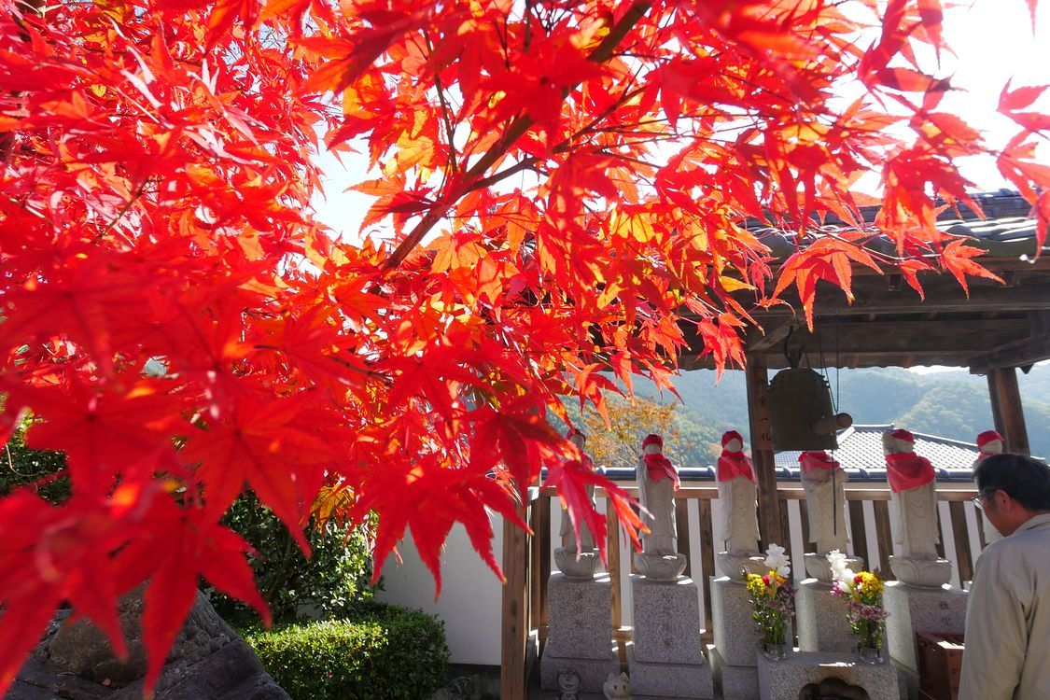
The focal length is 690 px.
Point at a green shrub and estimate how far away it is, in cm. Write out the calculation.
Location: (296, 571)
Edge pixels: (223, 521), (371, 590)
Span in the image = √((371 - 223)² + (590 - 521)²) = 163 px
True span ≈ 97.5 cm
Distance = focal length × true span / span in the image = 690 × 97.5 / 163 = 412.7 cm
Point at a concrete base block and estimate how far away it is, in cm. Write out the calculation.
Location: (666, 622)
Edge pixels: (656, 581), (677, 663)
Span in the image = √((677 - 656)² + (663 - 581)²) = 85 px
True span ≈ 43.6 cm
Distance = focal length × true span / span in the image = 690 × 43.6 / 85 = 353.9 cm
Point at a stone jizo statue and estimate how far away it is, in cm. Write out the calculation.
Location: (914, 512)
Edge pixels: (900, 430), (925, 584)
Span in the image = √((925 - 900)² + (584 - 430)²) = 156 px
True span ≈ 82.4 cm
Distance = focal length × true span / span in the image = 690 × 82.4 / 156 = 364.5 cm
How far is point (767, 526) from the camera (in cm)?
386.0
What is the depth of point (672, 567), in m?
3.666
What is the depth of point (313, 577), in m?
4.076
